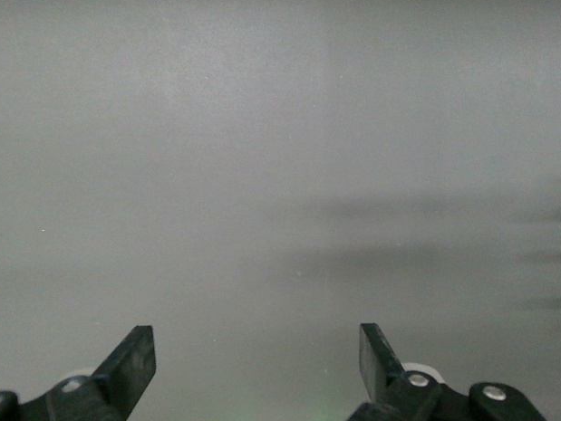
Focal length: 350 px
Would you say the surface at (173, 280) lies more than 26 centimetres from where the camera is? Yes.
distance from camera to the surface at (459, 404)? I need it in cm. A rough figure will do. Just the number. 10
Tell me the distance from the viewpoint to the surface at (192, 375). I need it in cm. A rough figure will do. Just the number. 59
Which of the surface at (103, 280) and the surface at (495, 105) is the camera farther from? surface at (103, 280)
what is distance between the surface at (172, 77) and the surface at (495, 105)
I need it in cm. A rough figure will do. Just the number. 44
Is distance camera to the surface at (172, 77) smaller than 20 centimetres? No.
Checking: how far is the surface at (149, 69) from my camera right now? I need it in cm. A rough figure will do. Just the number. 47
